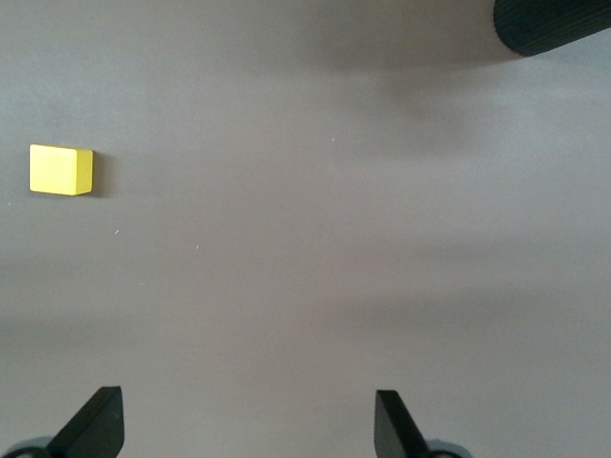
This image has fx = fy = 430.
In its own frame, the gripper should go toward the yellow block at (60, 170) by 22 centimetres to the left and 10 centimetres up.
The yellow block at (60, 170) appears at a camera distance of 46 centimetres.
